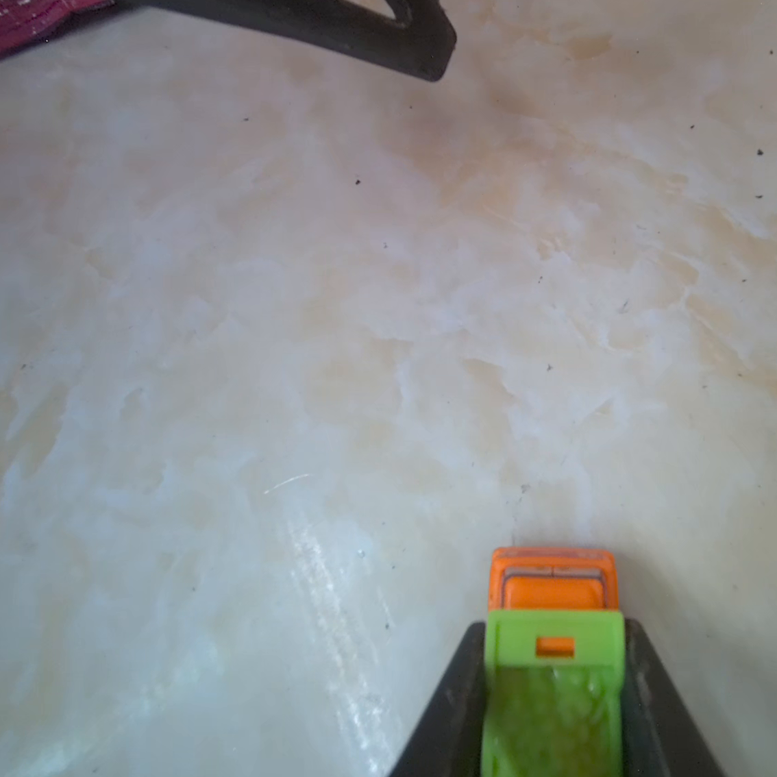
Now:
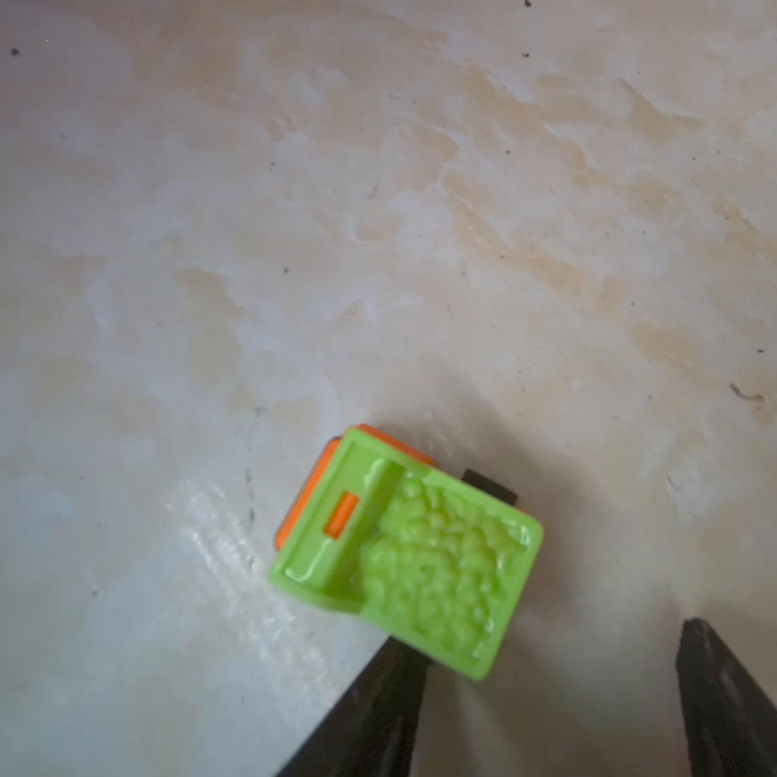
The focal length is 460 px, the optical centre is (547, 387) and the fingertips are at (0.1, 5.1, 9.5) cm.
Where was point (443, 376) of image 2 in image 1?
[686, 480]
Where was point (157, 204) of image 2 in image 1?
[450, 303]
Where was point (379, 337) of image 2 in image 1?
[628, 436]
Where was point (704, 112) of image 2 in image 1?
out of view
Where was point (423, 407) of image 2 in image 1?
[669, 507]
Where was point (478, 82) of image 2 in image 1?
[716, 218]
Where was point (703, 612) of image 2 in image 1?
out of view
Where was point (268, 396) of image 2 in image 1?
[532, 475]
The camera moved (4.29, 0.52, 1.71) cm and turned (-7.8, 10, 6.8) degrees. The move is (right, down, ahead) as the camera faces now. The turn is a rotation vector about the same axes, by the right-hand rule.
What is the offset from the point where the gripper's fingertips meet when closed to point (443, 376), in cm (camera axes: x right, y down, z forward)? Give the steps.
Match in image 1: (686, 480)
Lens distortion: small
Corrected for the turn = (686, 480) rotated by (7.8, -10, -6.8) degrees = (606, 402)
Shift in x = 606 - 443 = 163 px
Pixels from centre = 606 - 547 = 59 px
Depth = (focal length × move right - pixels from centre × move ahead) / shift = (460 × 4.29 - 59 × 1.71) / 163 = (1973.4 - 100.89) / 163 = 1872.51 / 163 = 11.5 cm
Right of the camera = (x - centre x) × depth / focal length = (443 - 547) × 11.5 / 460 = -2.6 cm
Down from the camera = (y - centre y) × depth / focal length = (376 - 387) × 11.5 / 460 = -0.3 cm
Offset = (right, down, depth) - fingertips = (-2.6, -0.3, 11.5) - (0.1, 5.1, 9.5) = (-2.7, -5.4, 2.0) cm
Between the fingers? no
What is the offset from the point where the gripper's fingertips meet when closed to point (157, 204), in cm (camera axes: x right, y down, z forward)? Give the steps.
Match in image 1: (450, 303)
Lens distortion: small
Corrected for the turn = (450, 303) rotated by (7.8, -10, -6.8) degrees = (343, 248)
Shift in x = 343 - 157 = 186 px
Pixels from centre = 343 - 547 = -204 px
Depth = (focal length × move right - pixels from centre × move ahead) / shift = (460 × 4.29 - (-204) × 1.71) / 186 = (1973.4 - (-348.84)) / 186 = 2322.24 / 186 = 12.5 cm
Right of the camera ≈ -10.7 cm
Down from the camera ≈ -4.6 cm
Offset = (right, down, depth) - fingertips = (-10.7, -4.6, 12.5) - (0.1, 5.1, 9.5) = (-10.8, -9.7, 3.0) cm
Between the fingers? no
